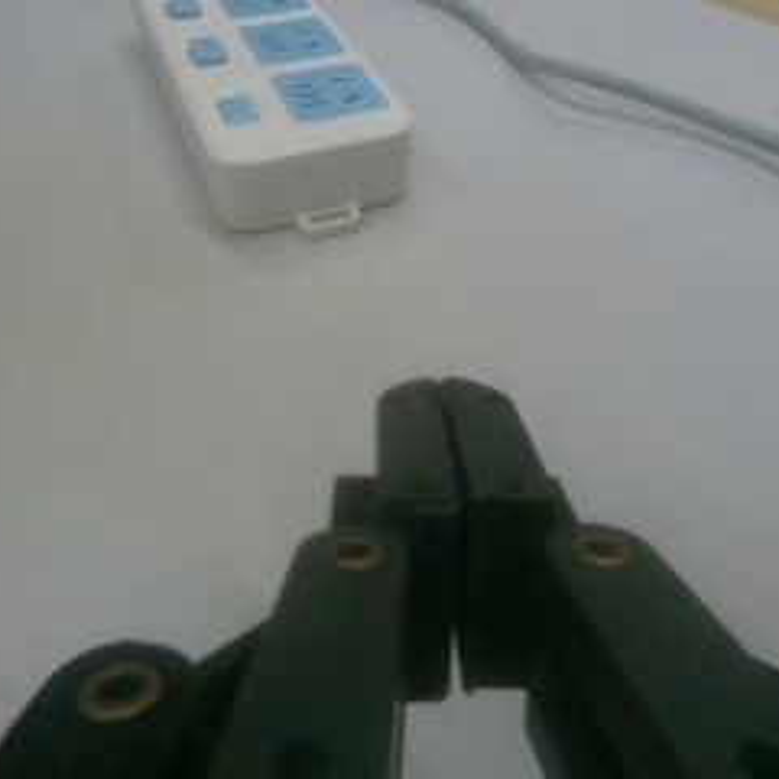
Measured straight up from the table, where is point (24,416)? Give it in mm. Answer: 0
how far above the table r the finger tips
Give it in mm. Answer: 62
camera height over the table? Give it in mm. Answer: 155
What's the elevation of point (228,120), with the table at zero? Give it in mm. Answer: 28
